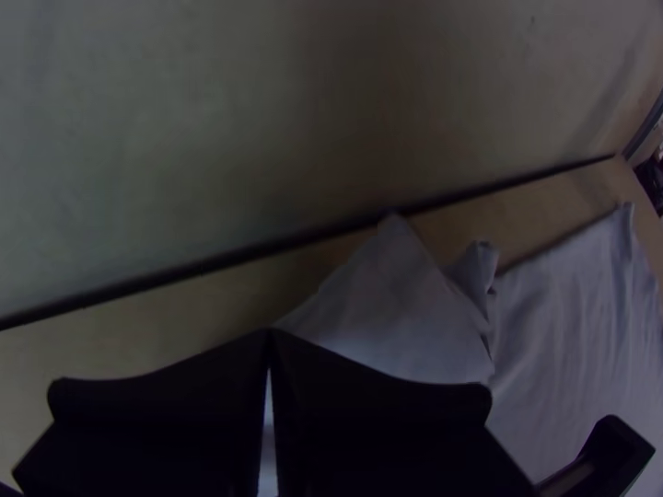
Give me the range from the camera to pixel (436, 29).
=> 11.8 centimeters, roughly.
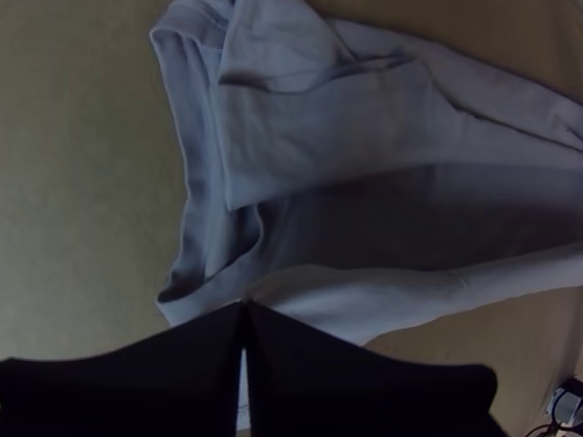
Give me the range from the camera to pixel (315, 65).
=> 21.9 centimeters, roughly.
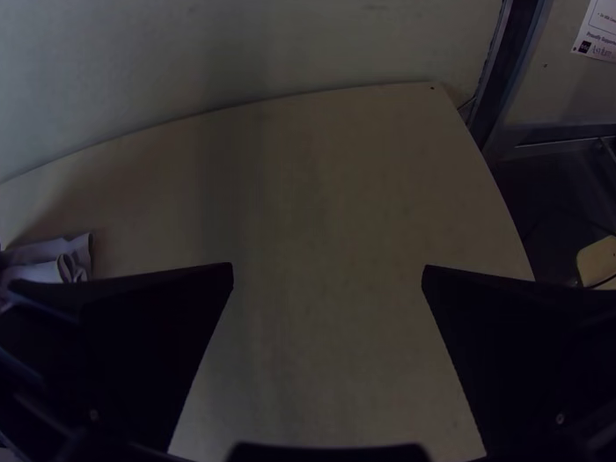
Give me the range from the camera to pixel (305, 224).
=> 36.6 centimeters, roughly.
